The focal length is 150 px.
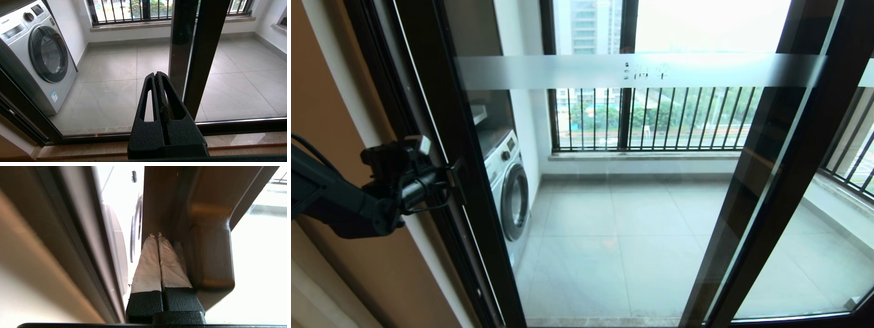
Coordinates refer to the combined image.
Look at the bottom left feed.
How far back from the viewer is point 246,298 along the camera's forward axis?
52.98 inches

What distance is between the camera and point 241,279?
57.64 inches

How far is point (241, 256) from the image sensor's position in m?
1.62

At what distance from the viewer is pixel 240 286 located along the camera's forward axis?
141.5 cm

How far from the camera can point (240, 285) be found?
4.682 ft

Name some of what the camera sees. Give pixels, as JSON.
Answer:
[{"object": "small dark handle", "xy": [210, 254]}]

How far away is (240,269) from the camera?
1.53 m

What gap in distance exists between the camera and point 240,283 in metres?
1.44
